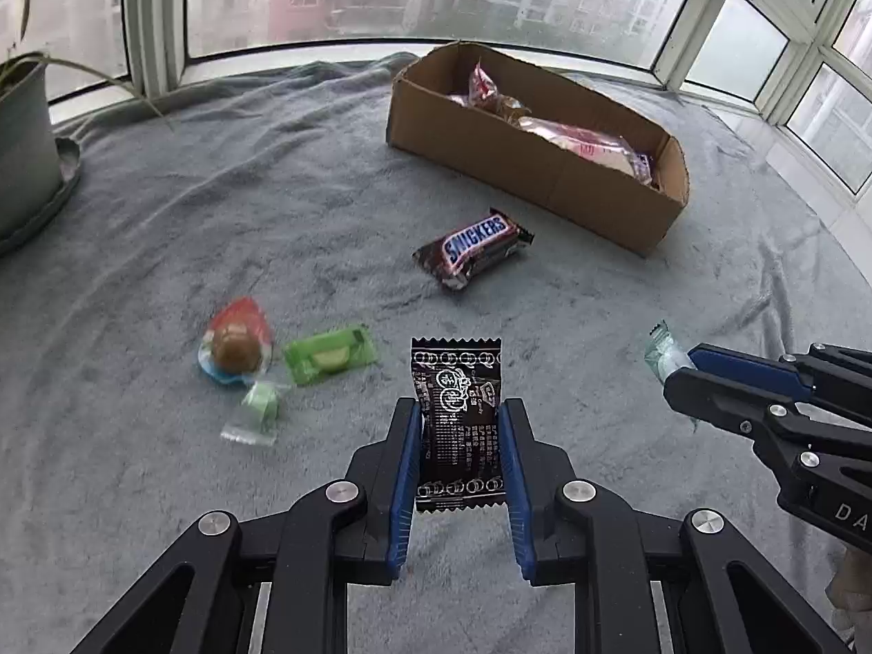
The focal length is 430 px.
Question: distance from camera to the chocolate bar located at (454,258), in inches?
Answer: 10.1 in

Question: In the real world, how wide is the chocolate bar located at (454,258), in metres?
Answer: 0.029 m

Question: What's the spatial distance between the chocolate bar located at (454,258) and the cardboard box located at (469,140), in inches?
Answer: 4.4 in

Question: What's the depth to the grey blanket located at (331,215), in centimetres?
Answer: 27.6 cm

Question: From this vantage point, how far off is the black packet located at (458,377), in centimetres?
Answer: 12.2 cm

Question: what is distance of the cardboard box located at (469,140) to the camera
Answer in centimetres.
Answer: 31.1 cm

